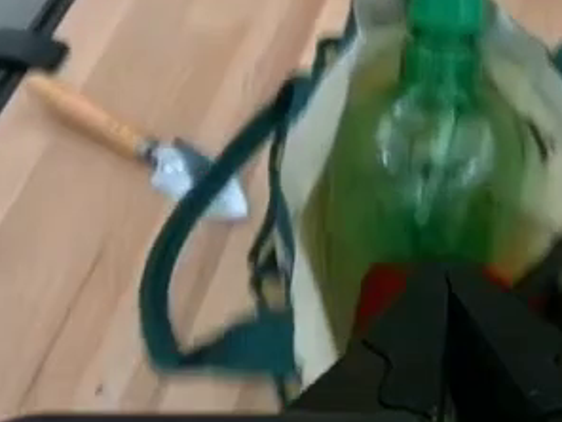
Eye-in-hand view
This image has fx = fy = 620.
Q: Work out how far the green spray bottle at column 437, row 162 is from the camera's viewpoint. Measure in inches. A rough figure will do.
A: 10 inches.
Q: Looking at this photo, is the spot at pixel column 262, row 329 or the spot at pixel column 226, row 305 farther from where the picture was taken?
A: The spot at pixel column 226, row 305.
Q: Which is at a greater distance from the camera, the spot at pixel column 534, row 202 or the spot at pixel column 86, row 56?
A: The spot at pixel column 86, row 56.
Q: Which is closer to the camera if you compare the spot at pixel column 95, row 306 and the spot at pixel column 403, row 10?
A: The spot at pixel column 403, row 10.
Q: Range to the spot at pixel column 185, row 160 in inches? A rough figure will do.
A: 15 inches.
Q: how far apart the spot at pixel column 226, row 305 and the green spray bottle at column 437, row 162
Measure in inches. A rough figure will do.
A: 7 inches.
Q: How distant is the spot at pixel column 86, row 56 from the spot at pixel column 262, row 329 in inches? A rough figure will do.
A: 13 inches.
Q: The spot at pixel column 403, row 10 from the spot at pixel column 185, row 160, distance in inches? A rough figure will do.
A: 8 inches.
